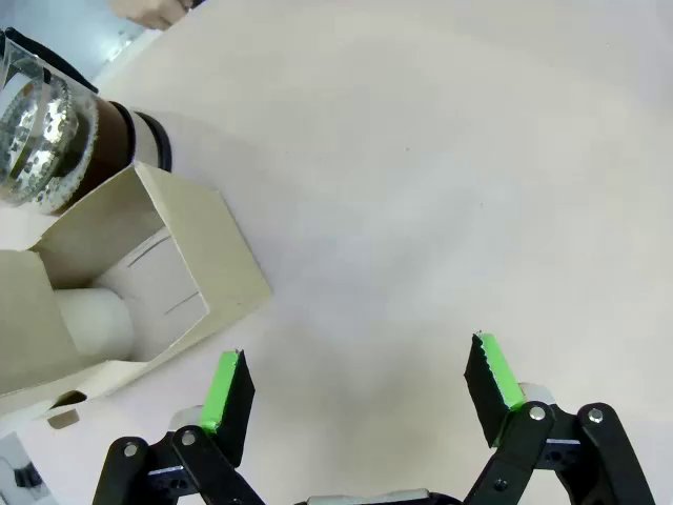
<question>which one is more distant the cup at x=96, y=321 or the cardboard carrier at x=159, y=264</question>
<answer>The cardboard carrier.</answer>
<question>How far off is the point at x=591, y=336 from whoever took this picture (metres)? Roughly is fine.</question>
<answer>0.21 meters.</answer>
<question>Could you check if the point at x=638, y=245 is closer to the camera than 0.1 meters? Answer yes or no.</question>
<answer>No.</answer>
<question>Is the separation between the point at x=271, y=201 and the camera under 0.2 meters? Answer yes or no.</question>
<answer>No.</answer>
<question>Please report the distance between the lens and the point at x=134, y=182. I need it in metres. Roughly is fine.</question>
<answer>0.18 meters.</answer>
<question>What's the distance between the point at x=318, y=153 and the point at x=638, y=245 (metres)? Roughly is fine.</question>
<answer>0.24 meters.</answer>
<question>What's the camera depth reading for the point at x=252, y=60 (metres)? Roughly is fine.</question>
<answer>0.26 meters.</answer>
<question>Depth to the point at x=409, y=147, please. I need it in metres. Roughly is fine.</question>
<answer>0.24 meters.</answer>
